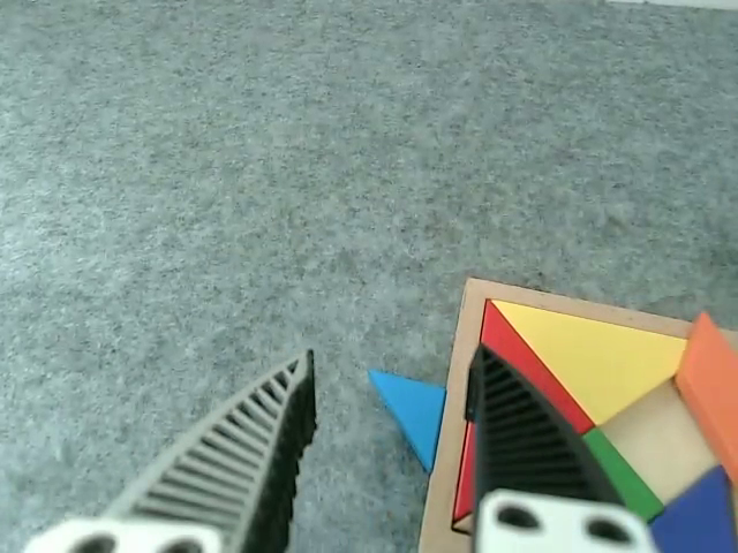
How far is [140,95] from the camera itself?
0.331 meters

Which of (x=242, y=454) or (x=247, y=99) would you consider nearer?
(x=242, y=454)

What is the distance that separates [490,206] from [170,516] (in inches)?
9.23

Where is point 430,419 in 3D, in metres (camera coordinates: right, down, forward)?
(0.026, 0.057, 0.211)

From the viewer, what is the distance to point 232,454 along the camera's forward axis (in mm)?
94

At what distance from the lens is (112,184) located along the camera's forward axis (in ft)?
0.952

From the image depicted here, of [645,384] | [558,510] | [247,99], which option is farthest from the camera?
[247,99]

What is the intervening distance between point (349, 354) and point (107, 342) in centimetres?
11.0

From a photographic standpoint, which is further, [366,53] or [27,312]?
[366,53]

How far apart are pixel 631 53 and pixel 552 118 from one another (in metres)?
0.091

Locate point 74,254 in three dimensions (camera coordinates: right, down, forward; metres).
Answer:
(-0.148, -0.013, 0.265)

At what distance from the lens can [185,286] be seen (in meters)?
0.254

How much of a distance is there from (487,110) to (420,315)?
15.2 cm

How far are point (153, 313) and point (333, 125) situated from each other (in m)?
0.153

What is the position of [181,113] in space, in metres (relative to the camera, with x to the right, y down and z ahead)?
(-0.114, -0.102, 0.322)

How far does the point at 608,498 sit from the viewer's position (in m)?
0.080

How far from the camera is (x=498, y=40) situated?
0.361 metres

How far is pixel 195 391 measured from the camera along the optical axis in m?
0.226

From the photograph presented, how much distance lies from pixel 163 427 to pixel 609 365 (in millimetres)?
189

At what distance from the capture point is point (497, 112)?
12.65 inches

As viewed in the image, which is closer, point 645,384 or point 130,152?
point 645,384

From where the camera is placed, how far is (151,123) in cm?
31.7

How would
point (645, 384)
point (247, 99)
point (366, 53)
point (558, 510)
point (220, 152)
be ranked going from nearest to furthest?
point (558, 510)
point (645, 384)
point (220, 152)
point (247, 99)
point (366, 53)
